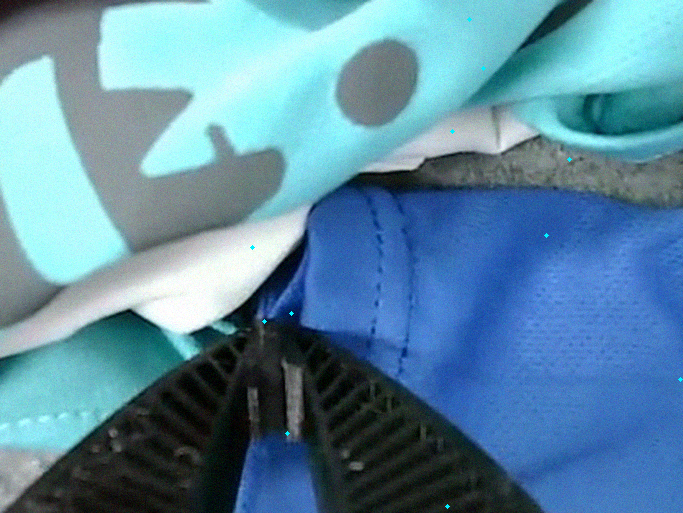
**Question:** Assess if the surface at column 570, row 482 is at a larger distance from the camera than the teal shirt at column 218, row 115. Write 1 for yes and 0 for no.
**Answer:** 1

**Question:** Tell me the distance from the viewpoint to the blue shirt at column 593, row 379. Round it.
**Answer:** 5 in

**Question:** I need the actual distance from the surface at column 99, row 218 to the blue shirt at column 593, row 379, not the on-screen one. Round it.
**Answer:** 4 in

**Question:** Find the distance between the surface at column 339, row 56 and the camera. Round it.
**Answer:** 3 in

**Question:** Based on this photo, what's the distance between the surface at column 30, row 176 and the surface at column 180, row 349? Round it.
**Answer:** 2 in

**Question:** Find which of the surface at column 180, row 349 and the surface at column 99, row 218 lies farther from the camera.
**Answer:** the surface at column 180, row 349

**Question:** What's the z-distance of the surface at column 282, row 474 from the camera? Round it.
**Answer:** 5 in

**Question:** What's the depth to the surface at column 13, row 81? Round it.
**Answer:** 3 in

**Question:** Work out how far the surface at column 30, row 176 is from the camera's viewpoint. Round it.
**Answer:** 3 in

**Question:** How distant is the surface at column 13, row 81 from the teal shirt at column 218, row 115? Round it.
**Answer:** 1 in

